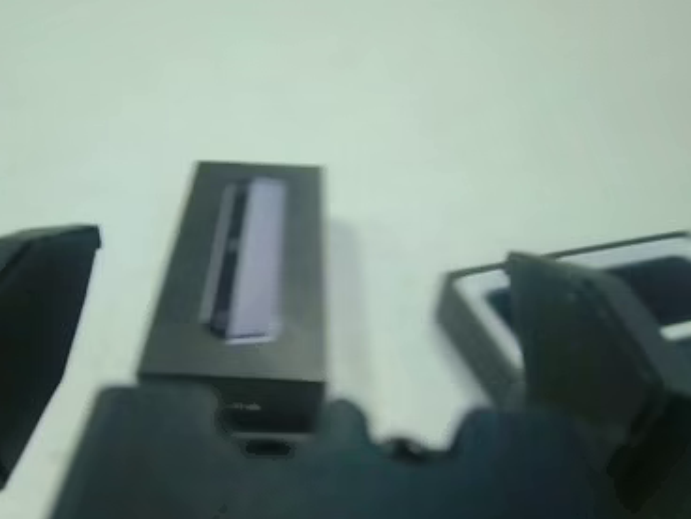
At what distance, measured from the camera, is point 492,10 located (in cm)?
49.4

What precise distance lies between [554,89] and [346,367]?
270 millimetres

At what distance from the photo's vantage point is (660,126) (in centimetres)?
34.0

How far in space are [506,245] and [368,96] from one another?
0.149 meters

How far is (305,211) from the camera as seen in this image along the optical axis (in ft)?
0.653

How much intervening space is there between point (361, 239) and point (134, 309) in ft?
0.320

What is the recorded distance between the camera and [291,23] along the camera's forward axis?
43.5 cm

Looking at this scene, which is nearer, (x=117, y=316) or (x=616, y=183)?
(x=117, y=316)

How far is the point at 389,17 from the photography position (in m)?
0.458

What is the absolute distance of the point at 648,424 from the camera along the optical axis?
0.072m

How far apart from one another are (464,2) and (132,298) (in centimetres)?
42.6

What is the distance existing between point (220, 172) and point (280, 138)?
0.091 meters

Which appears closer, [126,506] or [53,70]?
[126,506]

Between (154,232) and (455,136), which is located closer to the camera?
(154,232)

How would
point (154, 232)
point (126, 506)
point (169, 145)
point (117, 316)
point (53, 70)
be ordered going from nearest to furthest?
point (126, 506) → point (117, 316) → point (154, 232) → point (169, 145) → point (53, 70)

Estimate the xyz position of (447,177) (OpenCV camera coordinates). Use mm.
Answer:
(50, -40, 282)

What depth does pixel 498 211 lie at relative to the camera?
26.2cm

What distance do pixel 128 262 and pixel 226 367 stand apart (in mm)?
92

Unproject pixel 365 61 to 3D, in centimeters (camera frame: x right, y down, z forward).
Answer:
(1.3, -13.4, 38.8)

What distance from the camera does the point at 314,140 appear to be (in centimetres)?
29.9

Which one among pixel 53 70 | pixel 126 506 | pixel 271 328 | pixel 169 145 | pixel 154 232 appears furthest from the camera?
pixel 53 70

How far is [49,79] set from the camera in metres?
0.330

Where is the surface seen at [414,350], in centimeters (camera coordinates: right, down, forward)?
(2.3, 3.1, 19.1)
